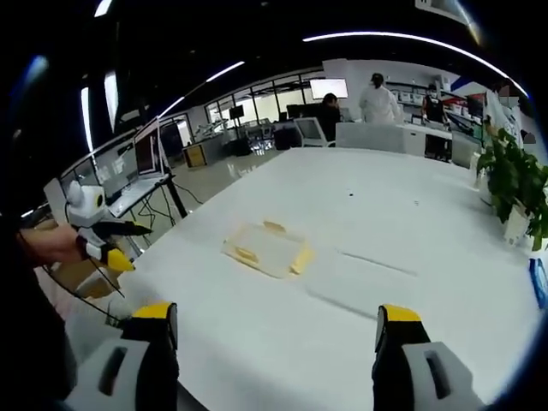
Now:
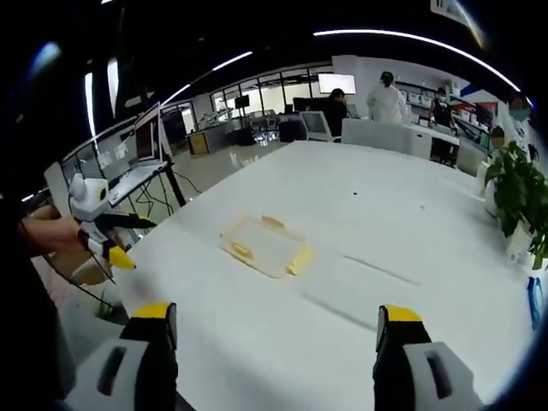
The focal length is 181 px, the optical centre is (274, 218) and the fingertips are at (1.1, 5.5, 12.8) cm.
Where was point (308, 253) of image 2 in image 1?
[307, 253]
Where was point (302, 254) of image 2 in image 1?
[302, 254]
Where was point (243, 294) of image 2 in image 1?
[249, 295]
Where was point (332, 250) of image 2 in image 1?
[332, 248]
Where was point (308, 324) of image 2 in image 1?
[313, 319]
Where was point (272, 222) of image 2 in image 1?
[274, 226]
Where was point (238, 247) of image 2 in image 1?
[242, 251]
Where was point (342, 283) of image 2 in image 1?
[343, 279]
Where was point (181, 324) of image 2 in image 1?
[182, 325]
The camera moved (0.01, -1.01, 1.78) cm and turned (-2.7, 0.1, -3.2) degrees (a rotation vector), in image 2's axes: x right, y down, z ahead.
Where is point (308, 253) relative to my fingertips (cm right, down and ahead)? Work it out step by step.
Match in image 1: (307, 253)
Lens distortion: small
Corrected for the turn = (307, 253) rotated by (2.7, -0.1, 3.2) degrees = (305, 246)
Parallax in y = 246 - 253 = -7 px, too small to triangulate
Depth by eye ~ 33.2 cm
Right of the camera ~ 6.4 cm
Down from the camera ~ 6.6 cm
From the fingertips = (right, down, depth) - fingertips = (6.4, 6.6, 33.2) - (1.1, 5.5, 12.8) = (5.3, 1.1, 20.4) cm
Between the fingers? no
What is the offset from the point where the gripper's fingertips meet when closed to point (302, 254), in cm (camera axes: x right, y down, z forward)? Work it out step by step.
Match in image 1: (302, 254)
Lens distortion: small
Corrected for the turn = (302, 254) rotated by (2.7, -0.1, 3.2) degrees = (300, 247)
Parallax in y = 247 - 254 = -7 px, too small to triangulate
Depth by eye ~ 33.2 cm
Right of the camera ~ 5.2 cm
Down from the camera ~ 6.8 cm
From the fingertips = (right, down, depth) - fingertips = (5.2, 6.8, 33.2) - (1.1, 5.5, 12.8) = (4.1, 1.3, 20.4) cm
Between the fingers? no
